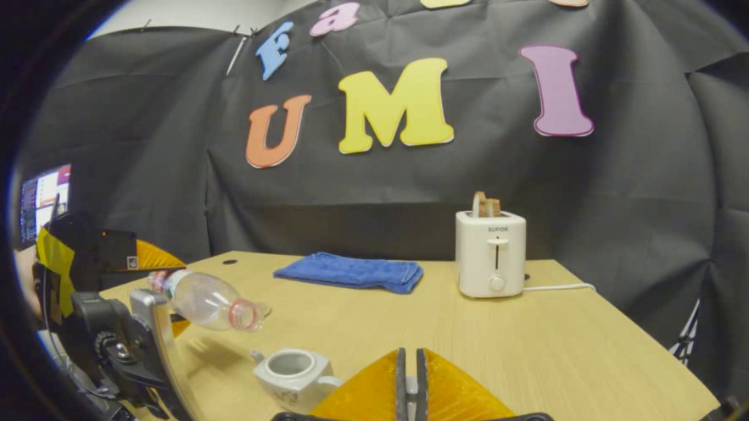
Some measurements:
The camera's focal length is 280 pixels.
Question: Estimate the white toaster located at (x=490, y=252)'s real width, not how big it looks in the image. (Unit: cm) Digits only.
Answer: 12.8

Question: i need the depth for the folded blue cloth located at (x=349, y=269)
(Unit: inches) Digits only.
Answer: 26.2

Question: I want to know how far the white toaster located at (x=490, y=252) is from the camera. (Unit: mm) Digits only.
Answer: 480

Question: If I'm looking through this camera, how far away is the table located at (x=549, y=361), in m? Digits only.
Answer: 0.280

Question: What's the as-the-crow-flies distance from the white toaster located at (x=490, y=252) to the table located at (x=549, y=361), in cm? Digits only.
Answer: 24.9

